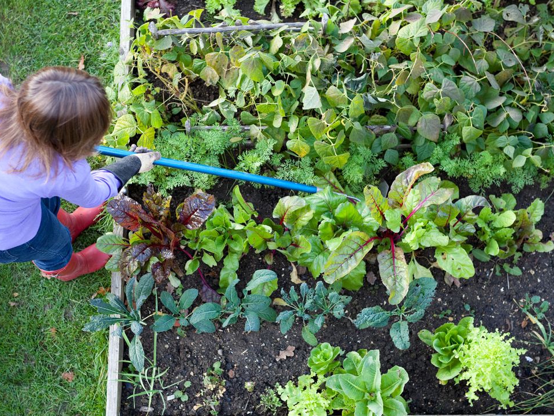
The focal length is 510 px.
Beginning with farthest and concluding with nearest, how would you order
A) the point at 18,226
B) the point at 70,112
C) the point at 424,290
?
1. the point at 424,290
2. the point at 18,226
3. the point at 70,112

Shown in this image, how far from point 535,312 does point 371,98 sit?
64.3 inches

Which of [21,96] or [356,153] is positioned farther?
[356,153]

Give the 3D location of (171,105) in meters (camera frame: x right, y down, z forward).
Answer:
(-0.66, -0.65, 3.21)

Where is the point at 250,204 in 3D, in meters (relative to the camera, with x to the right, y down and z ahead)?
(-0.16, -0.02, 3.03)

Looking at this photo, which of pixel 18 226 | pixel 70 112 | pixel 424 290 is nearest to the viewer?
pixel 70 112

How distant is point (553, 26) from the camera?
3.40m

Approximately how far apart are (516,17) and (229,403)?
290cm

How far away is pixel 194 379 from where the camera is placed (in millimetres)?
2995

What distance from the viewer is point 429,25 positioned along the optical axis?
3059 millimetres

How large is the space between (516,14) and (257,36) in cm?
160

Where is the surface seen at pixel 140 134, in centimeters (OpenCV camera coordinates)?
(-83, -45, 310)

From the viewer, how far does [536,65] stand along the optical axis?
11.0 feet

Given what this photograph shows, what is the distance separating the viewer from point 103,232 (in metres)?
3.28

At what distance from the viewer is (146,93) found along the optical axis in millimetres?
3131

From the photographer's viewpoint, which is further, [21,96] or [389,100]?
[389,100]

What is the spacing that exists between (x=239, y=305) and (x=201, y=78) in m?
1.48

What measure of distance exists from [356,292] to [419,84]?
1286 mm

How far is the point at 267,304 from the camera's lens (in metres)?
2.84

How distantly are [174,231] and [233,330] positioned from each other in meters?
0.68

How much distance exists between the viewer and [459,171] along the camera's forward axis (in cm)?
317

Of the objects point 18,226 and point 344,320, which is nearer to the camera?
point 18,226

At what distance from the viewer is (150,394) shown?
2.92 m
